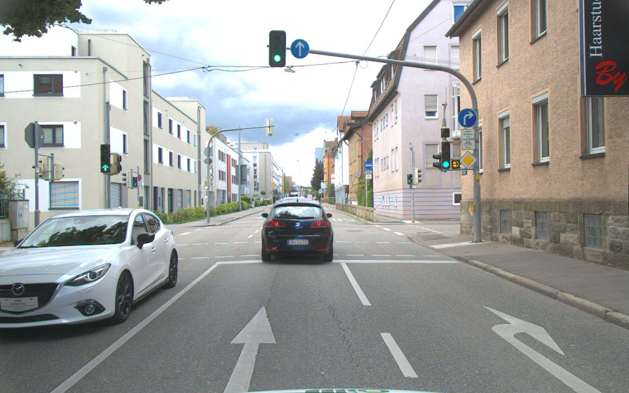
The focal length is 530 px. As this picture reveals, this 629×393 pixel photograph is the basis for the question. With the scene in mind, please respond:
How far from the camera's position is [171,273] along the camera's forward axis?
368 inches

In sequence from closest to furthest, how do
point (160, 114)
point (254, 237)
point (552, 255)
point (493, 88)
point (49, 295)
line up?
1. point (49, 295)
2. point (552, 255)
3. point (493, 88)
4. point (254, 237)
5. point (160, 114)

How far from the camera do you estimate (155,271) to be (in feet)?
26.7

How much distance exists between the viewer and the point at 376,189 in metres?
43.4

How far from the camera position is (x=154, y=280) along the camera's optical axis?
26.7 ft

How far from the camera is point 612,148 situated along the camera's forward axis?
10.2 metres

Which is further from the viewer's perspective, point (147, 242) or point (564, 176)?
point (564, 176)

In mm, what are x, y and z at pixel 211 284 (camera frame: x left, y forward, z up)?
(1950, 9552, -1575)

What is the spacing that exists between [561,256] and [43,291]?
10390 mm

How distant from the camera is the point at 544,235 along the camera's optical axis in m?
13.2

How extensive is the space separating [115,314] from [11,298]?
1.21m

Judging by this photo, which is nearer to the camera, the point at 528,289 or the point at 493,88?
the point at 528,289

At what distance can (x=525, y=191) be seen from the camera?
14.3 meters

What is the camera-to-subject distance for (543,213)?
1322 centimetres

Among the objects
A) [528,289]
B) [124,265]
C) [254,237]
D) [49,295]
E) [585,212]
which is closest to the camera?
[49,295]

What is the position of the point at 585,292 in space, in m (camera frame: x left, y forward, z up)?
(-4.02, 8.00, -1.43)

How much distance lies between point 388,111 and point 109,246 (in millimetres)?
30924

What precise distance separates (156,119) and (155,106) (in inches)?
39.8

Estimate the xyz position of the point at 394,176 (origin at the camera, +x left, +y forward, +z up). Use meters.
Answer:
(-4.91, 34.71, 1.06)

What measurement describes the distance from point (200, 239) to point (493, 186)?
35.0 ft

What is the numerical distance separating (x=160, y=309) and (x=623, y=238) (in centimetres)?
830

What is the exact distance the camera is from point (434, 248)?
16075 millimetres

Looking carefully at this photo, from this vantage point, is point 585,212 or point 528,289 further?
point 585,212
